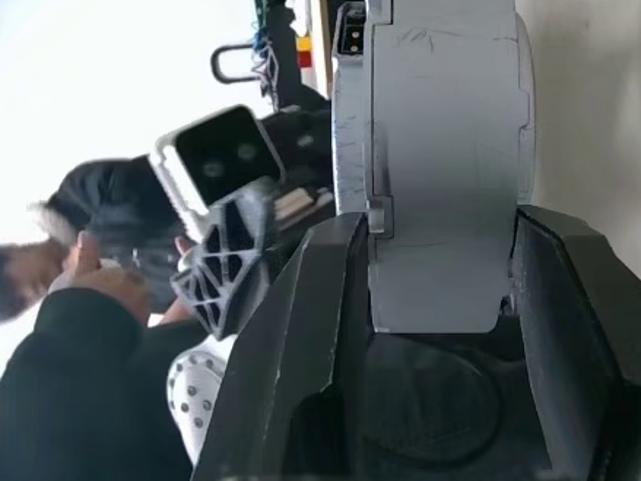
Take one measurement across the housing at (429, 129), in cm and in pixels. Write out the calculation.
Actual size ≈ 3.4 cm
Endpoints: (333, 129), (535, 129)
Apparent size = 535 - 333 = 202 px
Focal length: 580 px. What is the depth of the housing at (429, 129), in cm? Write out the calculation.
Depth = focal length × actual size / apparent size = 580 × 3.4 / 202 = 9.8 cm
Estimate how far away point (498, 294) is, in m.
0.105
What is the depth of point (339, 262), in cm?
7.6
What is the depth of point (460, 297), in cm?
10.6
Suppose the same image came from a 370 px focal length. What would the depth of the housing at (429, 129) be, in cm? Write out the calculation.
Depth = focal length × actual size / apparent size = 370 × 3.4 / 202 = 6.2 cm
